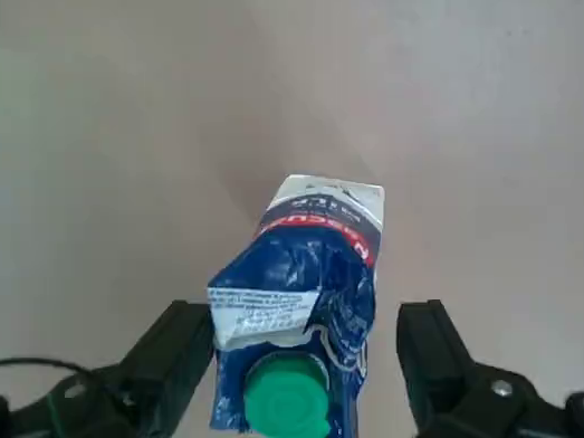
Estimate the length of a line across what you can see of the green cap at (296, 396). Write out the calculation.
True size ~ 2.9 cm
Edge pixels: (243, 396), (327, 396)
Size in the image = 327 - 243 = 84 px
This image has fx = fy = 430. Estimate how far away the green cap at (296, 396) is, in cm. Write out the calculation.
Distance from the camera = focal length * true size / size in the image = 430 * 2.9 / 84 = 14.8 cm
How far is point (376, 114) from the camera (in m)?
0.326
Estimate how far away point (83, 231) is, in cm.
35.1
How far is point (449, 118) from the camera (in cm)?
32.4
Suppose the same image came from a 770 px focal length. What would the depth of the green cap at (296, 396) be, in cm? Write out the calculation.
Distance from the camera = focal length * true size / size in the image = 770 * 2.9 / 84 = 26.6 cm
